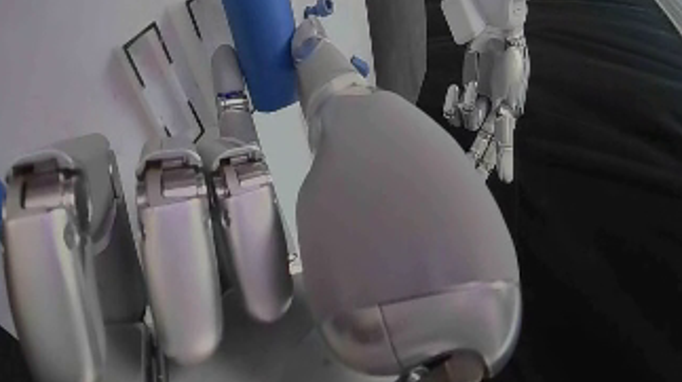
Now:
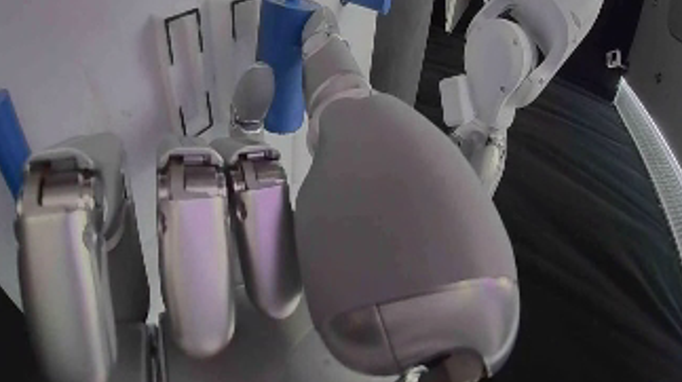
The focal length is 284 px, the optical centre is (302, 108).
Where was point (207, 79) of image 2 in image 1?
[187, 88]
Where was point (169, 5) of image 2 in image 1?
[130, 31]
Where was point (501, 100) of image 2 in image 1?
out of view
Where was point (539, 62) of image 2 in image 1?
out of view
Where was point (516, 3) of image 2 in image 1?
out of view
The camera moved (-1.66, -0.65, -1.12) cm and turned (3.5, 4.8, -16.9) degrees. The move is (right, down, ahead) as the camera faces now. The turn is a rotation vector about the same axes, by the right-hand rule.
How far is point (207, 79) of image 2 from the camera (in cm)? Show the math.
Same point in image 1: (187, 88)
Lens distortion: small
Corrected for the turn = (187, 88) rotated by (-3.5, -4.8, 16.9) degrees = (168, 68)
Shift in x = 168 - 207 = -39 px
Pixels from centre = 168 - 302 = -134 px
Depth = (focal length × move right - pixels from centre × move ahead) / shift = (284 × (-1.66) - (-134) × (-1.12)) / (-39) = (-471.44 - 150.08) / (-39) = -621.52 / (-39) = 15.9 cm
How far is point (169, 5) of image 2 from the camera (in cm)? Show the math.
Same point in image 1: (130, 31)
Lens distortion: too large to triangulate
Estimated depth ≈ 12.7 cm
